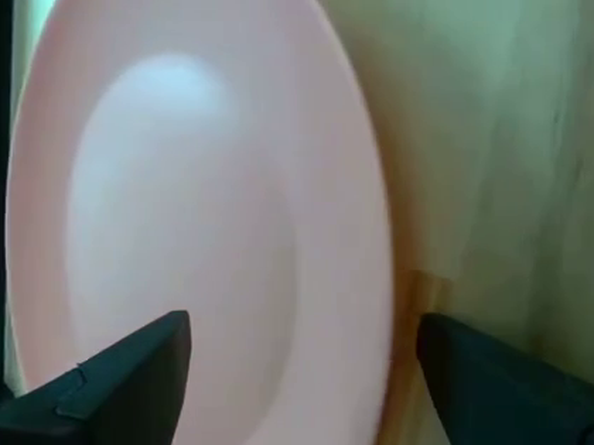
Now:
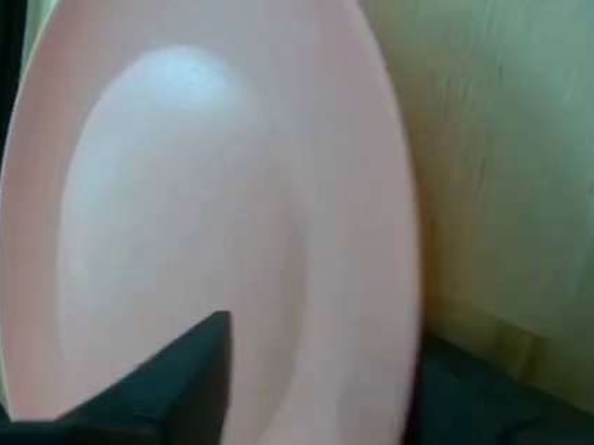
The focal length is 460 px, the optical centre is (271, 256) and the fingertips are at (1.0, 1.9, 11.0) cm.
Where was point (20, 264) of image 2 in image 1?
[28, 267]
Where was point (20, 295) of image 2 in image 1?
[33, 295]
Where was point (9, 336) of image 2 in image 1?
[28, 334]
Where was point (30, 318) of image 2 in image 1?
[44, 316]
